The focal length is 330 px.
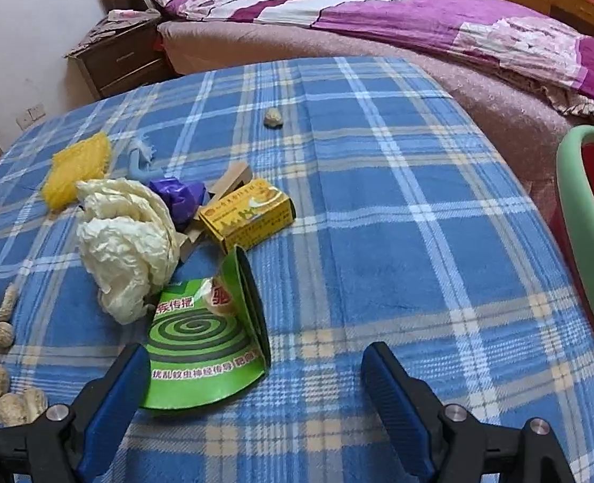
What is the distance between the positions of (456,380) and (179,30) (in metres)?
1.618

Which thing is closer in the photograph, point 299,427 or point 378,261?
point 299,427

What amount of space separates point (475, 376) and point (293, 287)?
91 millimetres

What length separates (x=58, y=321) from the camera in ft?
0.468

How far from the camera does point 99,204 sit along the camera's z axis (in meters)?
0.135

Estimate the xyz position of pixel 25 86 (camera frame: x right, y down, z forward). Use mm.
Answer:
(-1455, -913, 1190)

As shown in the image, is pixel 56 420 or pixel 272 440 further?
pixel 272 440

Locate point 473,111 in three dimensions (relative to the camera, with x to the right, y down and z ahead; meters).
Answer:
(0.351, -0.253, 0.535)

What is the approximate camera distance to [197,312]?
13.5cm

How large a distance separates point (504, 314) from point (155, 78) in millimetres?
1791

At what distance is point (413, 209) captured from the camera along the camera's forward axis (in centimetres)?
17.5

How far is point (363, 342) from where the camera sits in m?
0.128

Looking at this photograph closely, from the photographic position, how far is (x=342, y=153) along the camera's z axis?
0.212 m

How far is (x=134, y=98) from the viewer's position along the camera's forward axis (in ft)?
1.097

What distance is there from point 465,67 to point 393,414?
712 millimetres

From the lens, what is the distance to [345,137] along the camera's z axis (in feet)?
0.737

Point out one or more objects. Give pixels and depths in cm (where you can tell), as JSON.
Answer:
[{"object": "yellow foam net", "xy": [78, 168]}, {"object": "yellow carton", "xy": [248, 213], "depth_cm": 15.8}, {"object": "bed", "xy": [387, 8], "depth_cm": 69.5}, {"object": "purple wrapper", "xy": [179, 197], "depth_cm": 15.8}, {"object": "flattened green mosquito-coil box", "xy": [200, 343], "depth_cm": 12.4}, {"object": "lone peanut", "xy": [273, 118], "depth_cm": 23.9}]

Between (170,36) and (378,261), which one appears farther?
(170,36)
